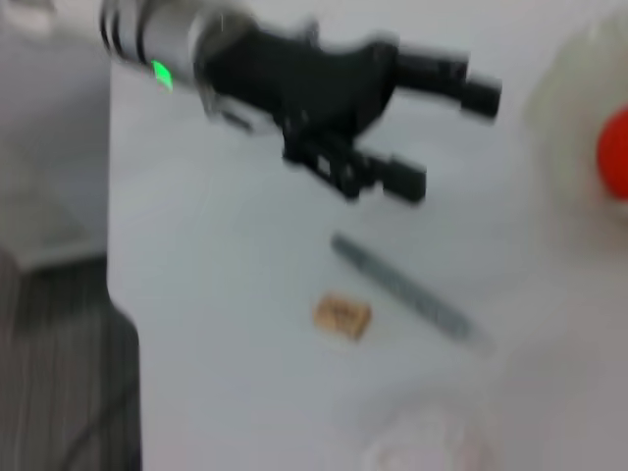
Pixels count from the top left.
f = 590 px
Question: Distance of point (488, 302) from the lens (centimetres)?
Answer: I'd estimate 34.4 cm.

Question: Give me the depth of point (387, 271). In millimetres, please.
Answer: Its depth is about 366 mm.

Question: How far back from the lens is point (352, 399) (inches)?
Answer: Point (352, 399) sits about 13.0 in away.

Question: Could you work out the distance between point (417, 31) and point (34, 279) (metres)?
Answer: They're about 0.971 m apart.

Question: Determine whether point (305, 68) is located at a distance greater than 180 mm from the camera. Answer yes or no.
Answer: yes

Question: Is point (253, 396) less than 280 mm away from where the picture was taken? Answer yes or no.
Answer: no

